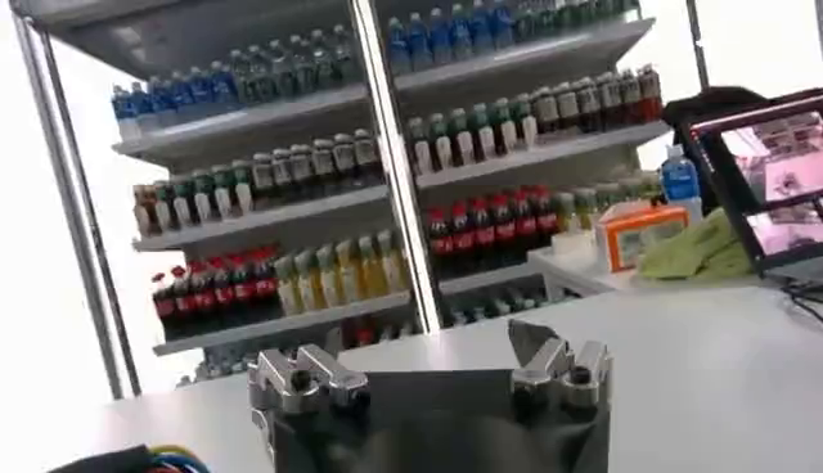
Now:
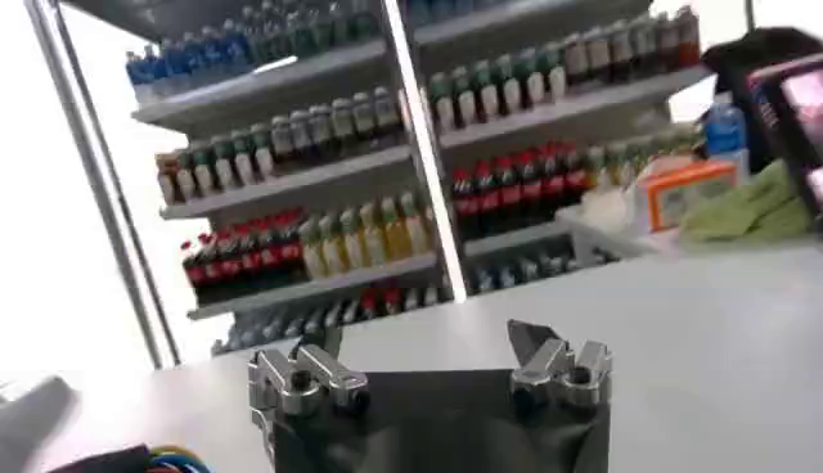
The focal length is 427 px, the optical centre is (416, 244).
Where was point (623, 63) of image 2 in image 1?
[590, 115]
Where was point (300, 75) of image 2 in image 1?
[283, 114]
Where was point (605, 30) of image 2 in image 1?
[573, 84]
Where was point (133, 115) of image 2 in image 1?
[114, 147]
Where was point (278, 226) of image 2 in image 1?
[254, 261]
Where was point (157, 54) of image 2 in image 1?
[144, 90]
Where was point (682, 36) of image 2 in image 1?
[644, 92]
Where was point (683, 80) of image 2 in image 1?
[647, 132]
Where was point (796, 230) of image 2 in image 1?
[740, 271]
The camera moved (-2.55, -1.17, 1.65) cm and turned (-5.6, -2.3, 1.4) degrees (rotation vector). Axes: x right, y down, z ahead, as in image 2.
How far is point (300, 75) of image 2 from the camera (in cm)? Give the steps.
In image 1: (283, 114)
Lens distortion: small
With the camera's turn undone = (283, 114) rotated by (5.6, 2.3, -1.4) degrees = (294, 72)
Shift in x = 294 - 300 = -6 px, too small to triangulate
Depth ≈ 138.9 cm
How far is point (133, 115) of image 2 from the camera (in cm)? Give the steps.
In image 1: (114, 147)
Lens distortion: small
With the camera's turn undone = (114, 147) rotated by (5.6, 2.3, -1.4) degrees = (129, 113)
Shift in x = 129 - 133 = -4 px, too small to triangulate
Depth ≈ 146.6 cm
